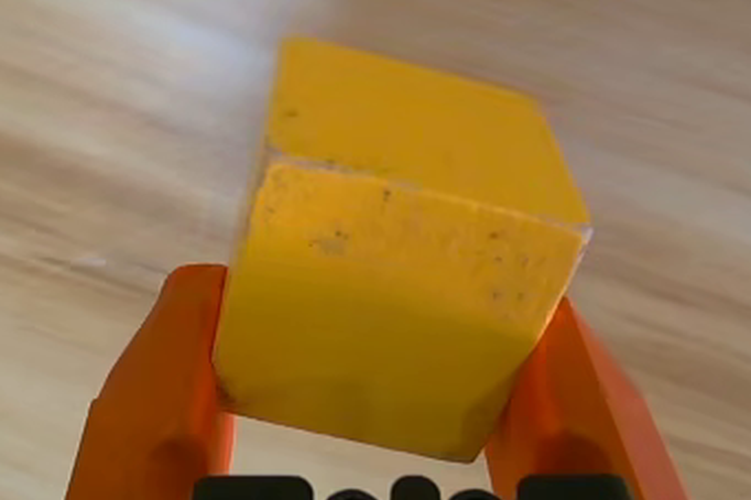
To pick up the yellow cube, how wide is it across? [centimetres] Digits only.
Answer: 4.1
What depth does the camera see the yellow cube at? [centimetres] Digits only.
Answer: 10.9
